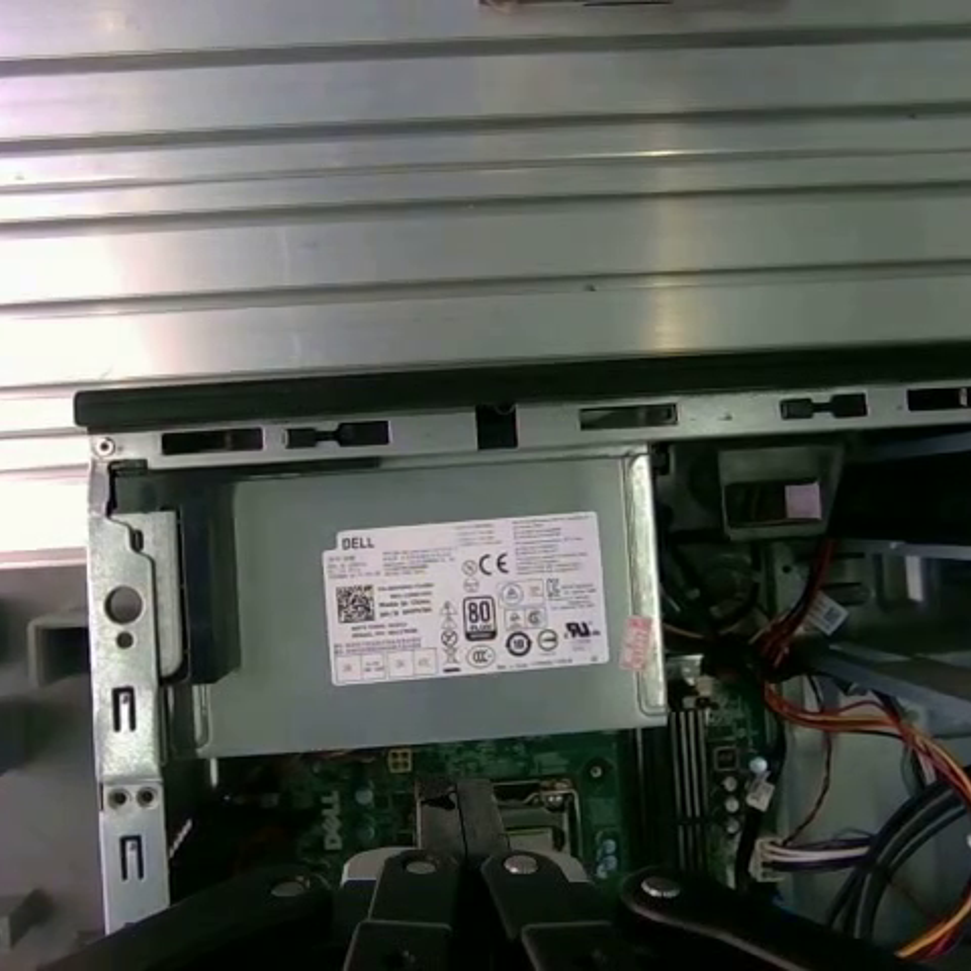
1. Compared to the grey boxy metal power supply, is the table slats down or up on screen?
Up.
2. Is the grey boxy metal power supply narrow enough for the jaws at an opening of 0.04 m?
Nope.
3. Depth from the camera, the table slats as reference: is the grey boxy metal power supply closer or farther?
Closer.
